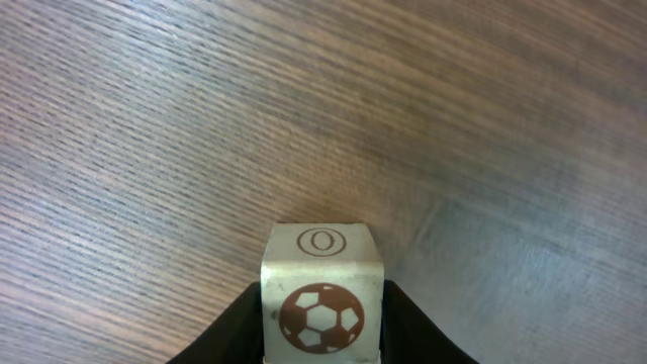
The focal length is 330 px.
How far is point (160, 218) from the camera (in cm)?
10.8
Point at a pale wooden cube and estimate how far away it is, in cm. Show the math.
Pixel: (321, 269)
Endpoints: (262, 294), (382, 293)
Size in the image = sqrt((382 - 262)^2 + (294 - 293)^2) = 120 px
Real size ≈ 3.0 cm
Depth = focal length * real size / size in the image = 330 * 3.0 / 120 = 8.2 cm
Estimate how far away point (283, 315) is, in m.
0.08
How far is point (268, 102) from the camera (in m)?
0.10
